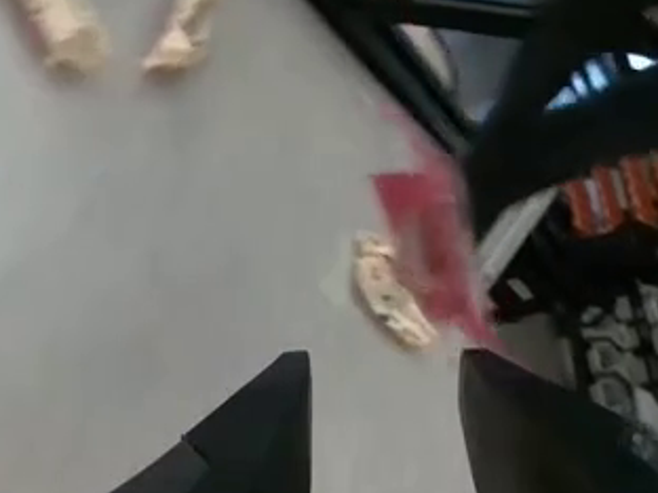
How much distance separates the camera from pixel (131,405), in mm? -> 241 millimetres
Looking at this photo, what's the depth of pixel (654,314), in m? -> 2.644 metres
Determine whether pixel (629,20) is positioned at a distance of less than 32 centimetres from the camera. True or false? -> true
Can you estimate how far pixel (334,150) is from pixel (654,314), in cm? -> 256.0 centimetres
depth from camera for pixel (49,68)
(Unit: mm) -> 263 millimetres
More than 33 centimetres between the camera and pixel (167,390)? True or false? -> false
